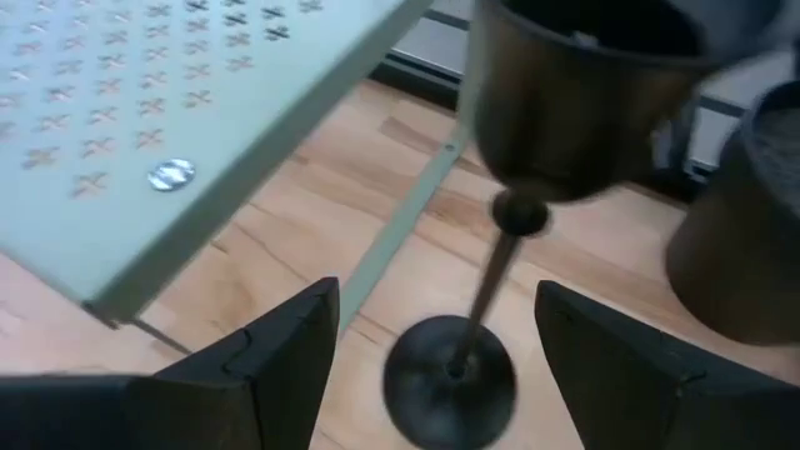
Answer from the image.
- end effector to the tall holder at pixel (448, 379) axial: 6.8 centimeters
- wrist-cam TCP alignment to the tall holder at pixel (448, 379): 1.4 centimeters right, 8.8 centimeters down
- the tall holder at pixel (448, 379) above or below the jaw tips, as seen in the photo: below
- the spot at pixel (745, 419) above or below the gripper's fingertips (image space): below
